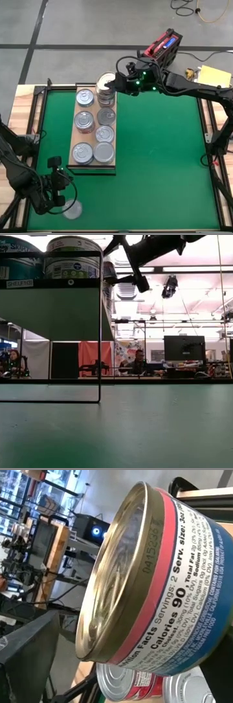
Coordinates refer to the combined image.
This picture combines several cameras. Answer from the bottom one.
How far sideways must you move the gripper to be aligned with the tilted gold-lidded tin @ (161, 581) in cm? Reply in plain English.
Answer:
0.7 centimetres to the right to line up with the tilted gold-lidded tin @ (161, 581).
